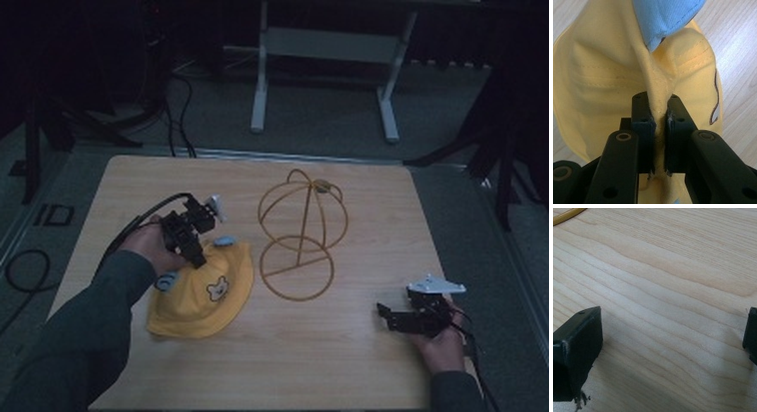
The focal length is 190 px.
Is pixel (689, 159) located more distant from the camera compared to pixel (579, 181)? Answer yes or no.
yes
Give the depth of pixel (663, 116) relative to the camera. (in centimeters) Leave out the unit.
8.9
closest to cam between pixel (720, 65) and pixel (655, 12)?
pixel (655, 12)
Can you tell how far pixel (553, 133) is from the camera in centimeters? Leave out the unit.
20.4
